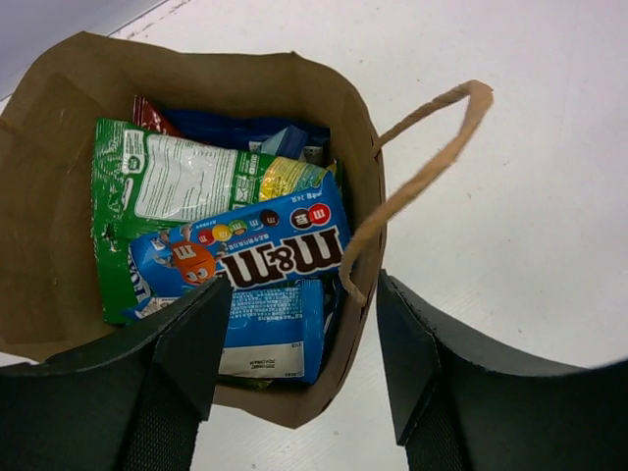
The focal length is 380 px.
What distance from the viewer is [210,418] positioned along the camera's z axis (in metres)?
0.408

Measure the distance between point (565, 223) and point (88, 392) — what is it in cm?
50.6

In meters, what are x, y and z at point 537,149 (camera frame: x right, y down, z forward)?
(0.263, -0.108, 0.460)

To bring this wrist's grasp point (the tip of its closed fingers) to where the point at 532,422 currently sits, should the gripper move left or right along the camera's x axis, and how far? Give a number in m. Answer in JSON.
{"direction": "right", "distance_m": 0.037}

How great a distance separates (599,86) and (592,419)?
57.7cm

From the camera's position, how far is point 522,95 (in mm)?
471

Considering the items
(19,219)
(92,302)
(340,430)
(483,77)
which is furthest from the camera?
(483,77)

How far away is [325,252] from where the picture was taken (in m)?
0.227

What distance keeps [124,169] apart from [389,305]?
0.196 m

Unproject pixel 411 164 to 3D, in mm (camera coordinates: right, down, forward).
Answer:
(109, -88, 455)

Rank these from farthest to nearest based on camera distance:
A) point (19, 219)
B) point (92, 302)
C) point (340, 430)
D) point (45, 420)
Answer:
1. point (340, 430)
2. point (92, 302)
3. point (19, 219)
4. point (45, 420)

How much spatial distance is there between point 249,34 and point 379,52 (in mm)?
166

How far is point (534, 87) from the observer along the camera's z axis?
47.3 centimetres

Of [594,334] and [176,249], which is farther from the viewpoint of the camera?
[594,334]

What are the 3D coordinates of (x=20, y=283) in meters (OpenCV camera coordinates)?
(-0.159, 0.024, 0.200)

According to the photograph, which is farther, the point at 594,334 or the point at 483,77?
the point at 483,77

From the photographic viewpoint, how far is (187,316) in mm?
107

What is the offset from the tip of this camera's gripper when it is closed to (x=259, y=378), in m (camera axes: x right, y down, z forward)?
(-0.030, 0.063, 0.092)

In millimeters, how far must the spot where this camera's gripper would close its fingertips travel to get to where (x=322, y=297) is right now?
85

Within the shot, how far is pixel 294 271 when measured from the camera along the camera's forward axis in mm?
232

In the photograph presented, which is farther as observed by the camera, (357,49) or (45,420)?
(357,49)

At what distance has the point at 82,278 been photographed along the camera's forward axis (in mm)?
243

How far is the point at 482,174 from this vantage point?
1.490 ft

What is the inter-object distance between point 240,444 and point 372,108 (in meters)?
0.411

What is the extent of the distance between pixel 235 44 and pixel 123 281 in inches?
14.18

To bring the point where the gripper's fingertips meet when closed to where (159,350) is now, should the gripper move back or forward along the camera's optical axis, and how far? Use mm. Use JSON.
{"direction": "back", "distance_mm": 61}

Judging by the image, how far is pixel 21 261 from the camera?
8.04 inches
